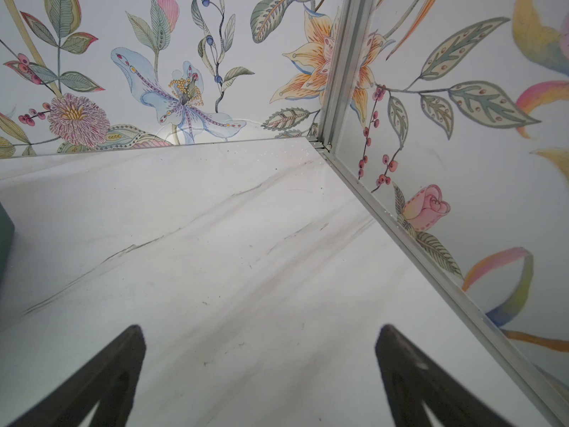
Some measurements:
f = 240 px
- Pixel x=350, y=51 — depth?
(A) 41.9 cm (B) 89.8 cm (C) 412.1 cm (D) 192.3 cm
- (A) 41.9 cm
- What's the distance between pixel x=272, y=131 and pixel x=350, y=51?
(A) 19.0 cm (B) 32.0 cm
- (A) 19.0 cm
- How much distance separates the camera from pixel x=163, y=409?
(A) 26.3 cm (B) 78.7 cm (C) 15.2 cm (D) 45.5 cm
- (C) 15.2 cm
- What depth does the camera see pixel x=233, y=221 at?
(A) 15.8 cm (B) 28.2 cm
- (B) 28.2 cm
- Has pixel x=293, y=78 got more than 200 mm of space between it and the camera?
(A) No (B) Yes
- (B) Yes
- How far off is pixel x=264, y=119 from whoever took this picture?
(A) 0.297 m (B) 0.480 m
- (B) 0.480 m
